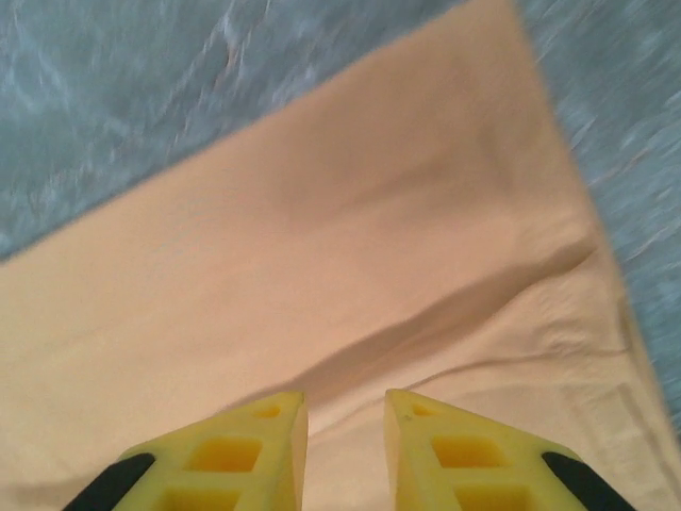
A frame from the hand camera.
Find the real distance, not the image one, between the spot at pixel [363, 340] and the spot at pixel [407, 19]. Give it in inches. about 4.3 inches
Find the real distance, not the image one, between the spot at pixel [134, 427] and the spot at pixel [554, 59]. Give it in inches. about 8.6 inches
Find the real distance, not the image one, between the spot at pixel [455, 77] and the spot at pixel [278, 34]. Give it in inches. about 2.3 inches
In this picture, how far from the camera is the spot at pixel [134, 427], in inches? about 7.3 inches
